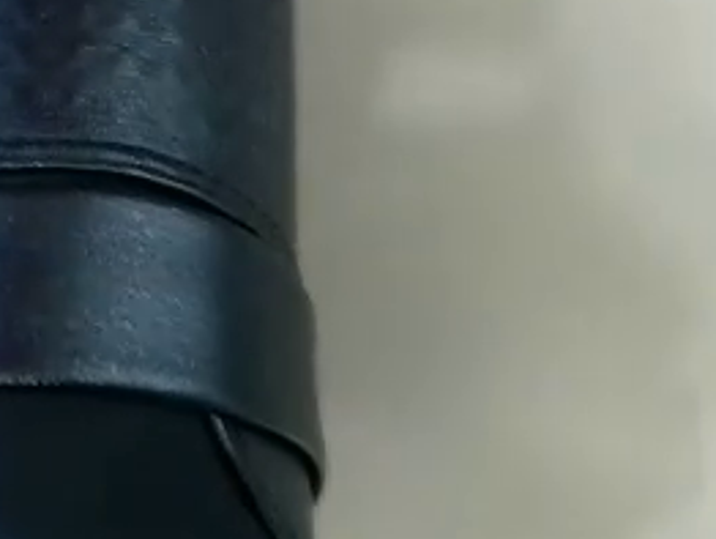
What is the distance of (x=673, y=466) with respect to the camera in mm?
214

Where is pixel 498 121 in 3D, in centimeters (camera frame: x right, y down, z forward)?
(2.7, -2.9, 19.0)

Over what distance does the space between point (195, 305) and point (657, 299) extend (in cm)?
12.5

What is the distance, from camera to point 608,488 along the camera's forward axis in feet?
0.697

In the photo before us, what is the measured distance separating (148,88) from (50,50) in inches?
0.49

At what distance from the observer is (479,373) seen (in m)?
0.201

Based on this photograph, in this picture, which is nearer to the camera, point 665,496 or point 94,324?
point 94,324

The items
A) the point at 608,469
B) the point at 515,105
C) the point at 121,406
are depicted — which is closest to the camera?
the point at 121,406

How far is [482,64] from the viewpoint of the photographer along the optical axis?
0.187 metres

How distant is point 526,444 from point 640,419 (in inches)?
1.06

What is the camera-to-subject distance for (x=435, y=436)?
203mm

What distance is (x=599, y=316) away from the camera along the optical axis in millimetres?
203

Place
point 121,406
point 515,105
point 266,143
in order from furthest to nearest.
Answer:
point 515,105 > point 266,143 > point 121,406

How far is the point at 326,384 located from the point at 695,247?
0.271 feet

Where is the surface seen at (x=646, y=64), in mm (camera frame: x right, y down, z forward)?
(57, -42, 192)

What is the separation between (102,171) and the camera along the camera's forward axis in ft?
0.357

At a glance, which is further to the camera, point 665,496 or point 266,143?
point 665,496

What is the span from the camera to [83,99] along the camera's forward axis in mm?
109

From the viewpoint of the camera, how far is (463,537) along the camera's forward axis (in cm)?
21.0

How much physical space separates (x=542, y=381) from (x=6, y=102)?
0.431 feet

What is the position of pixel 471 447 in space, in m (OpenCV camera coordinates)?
(0.024, 0.037, 0.205)

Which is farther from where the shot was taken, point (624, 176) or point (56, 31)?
point (624, 176)
